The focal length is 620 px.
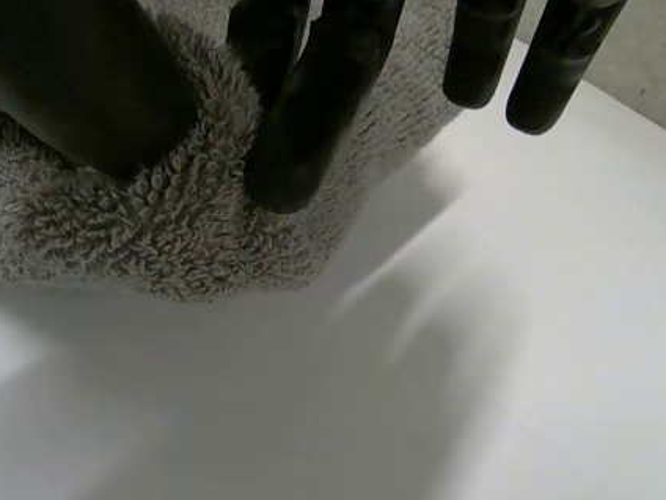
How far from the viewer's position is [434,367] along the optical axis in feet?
0.911

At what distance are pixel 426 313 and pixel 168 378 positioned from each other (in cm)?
12.7

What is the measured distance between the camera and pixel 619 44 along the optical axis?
2.077 ft

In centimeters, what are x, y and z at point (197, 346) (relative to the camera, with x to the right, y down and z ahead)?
(-5.4, 3.8, 24.2)

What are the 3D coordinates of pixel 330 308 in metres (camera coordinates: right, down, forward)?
(-0.001, 0.026, 0.277)

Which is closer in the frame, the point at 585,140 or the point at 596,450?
the point at 596,450

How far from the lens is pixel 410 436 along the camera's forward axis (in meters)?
0.251

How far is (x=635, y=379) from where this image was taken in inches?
12.50

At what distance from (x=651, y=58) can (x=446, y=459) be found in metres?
0.530

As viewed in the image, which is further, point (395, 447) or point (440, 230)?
point (440, 230)

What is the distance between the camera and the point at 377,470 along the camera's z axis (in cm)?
23.6

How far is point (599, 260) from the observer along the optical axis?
36.8 cm

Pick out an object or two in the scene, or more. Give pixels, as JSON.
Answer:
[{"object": "towel", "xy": [106, 214]}]

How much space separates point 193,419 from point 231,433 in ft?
0.049

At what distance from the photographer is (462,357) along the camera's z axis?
28.7 cm

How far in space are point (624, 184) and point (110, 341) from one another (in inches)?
14.42

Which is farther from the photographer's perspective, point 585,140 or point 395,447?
point 585,140

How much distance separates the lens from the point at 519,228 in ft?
1.177
